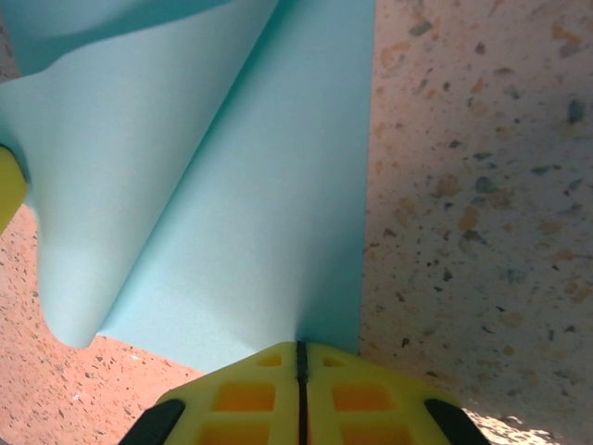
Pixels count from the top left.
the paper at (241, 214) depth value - 9 centimeters
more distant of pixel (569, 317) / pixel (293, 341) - pixel (293, 341)
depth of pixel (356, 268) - 8 centimeters
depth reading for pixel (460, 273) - 7 centimeters
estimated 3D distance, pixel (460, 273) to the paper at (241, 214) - 5 centimeters
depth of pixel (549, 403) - 7 centimeters
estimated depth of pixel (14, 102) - 8 centimeters
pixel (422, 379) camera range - 8 centimeters
